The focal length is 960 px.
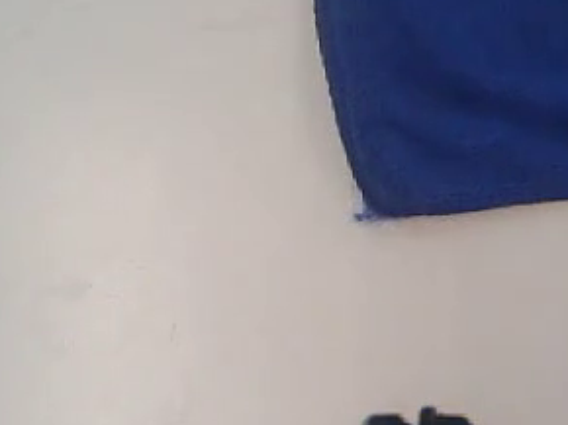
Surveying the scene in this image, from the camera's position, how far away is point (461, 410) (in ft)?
0.960

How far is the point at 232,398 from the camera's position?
0.304m

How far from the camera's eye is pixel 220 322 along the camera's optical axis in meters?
0.309

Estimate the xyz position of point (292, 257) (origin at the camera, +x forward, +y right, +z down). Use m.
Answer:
(0.311, 0.003, 0.014)

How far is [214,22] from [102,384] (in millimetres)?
124

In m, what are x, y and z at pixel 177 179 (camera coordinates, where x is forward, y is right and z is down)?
(0.322, -0.034, -0.011)

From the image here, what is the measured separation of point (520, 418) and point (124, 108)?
0.163m

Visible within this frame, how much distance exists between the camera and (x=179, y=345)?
310 mm

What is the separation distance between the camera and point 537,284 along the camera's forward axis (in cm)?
29.7

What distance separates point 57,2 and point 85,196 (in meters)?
0.068

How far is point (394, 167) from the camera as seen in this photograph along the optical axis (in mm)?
301

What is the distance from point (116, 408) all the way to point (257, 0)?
0.462 ft

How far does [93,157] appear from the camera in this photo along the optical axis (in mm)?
327

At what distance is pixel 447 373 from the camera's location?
295 millimetres

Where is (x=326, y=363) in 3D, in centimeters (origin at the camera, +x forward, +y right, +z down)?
(30.2, 1.3, 4.7)

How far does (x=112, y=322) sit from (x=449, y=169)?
0.117 metres

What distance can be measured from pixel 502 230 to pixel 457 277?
0.021 metres

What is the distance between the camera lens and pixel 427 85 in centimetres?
30.2
